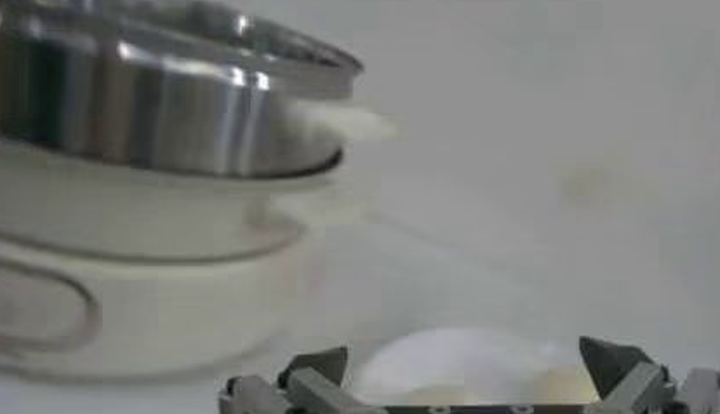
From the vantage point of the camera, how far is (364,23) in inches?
27.11

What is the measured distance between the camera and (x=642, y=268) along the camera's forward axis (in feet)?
2.085

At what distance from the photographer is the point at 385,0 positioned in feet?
2.205

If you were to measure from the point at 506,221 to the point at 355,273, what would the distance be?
0.736ft

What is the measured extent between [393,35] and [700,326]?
0.496 meters

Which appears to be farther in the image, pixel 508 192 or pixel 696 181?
pixel 508 192

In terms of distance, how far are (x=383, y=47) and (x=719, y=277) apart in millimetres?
473

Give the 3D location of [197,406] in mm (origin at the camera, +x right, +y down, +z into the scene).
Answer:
(-94, 117, 354)

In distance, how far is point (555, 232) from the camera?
0.668 m

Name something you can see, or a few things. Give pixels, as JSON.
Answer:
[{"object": "baozi", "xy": [566, 385]}]

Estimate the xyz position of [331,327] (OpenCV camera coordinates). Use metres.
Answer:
(-0.022, 0.098, 0.475)

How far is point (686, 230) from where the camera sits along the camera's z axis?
0.608 meters

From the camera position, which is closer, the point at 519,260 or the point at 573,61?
the point at 573,61

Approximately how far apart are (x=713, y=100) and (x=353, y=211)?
1.368 ft

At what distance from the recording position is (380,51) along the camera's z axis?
2.289 ft

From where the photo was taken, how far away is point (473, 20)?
2.087ft

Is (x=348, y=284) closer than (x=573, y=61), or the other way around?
(x=348, y=284)

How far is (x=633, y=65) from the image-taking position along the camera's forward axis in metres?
0.597
